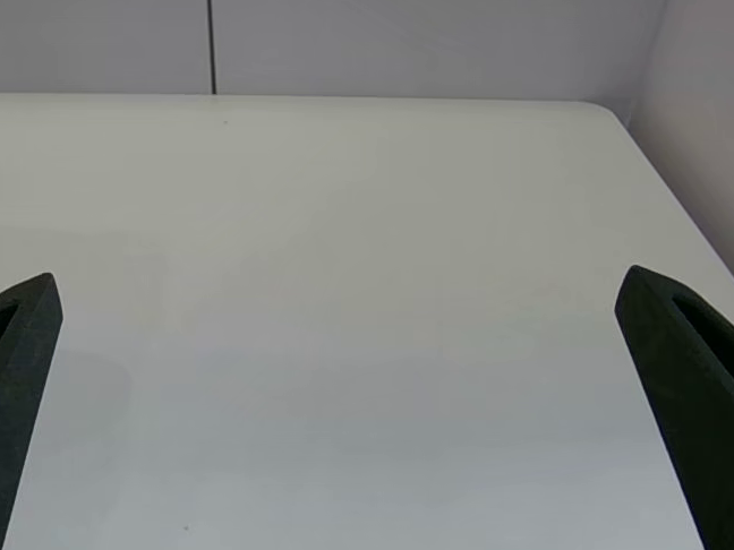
The depth of pixel <538, 463> is 40.3 centimeters.
The real-world distance between pixel <538, 463> and pixel <563, 487> is approximately 1.8 centimeters.
As the crow flies, pixel <94, 151> to pixel <382, 534> is 42.6 centimeters.
Looking at pixel <197, 2> and pixel <382, 534>, the one further back is pixel <197, 2>.
Looking at pixel <211, 196> and pixel <563, 487>, the one further back is pixel <211, 196>.
In the real scene, pixel <197, 2> and pixel <440, 23> are separated by 22.8 centimeters, point to point.
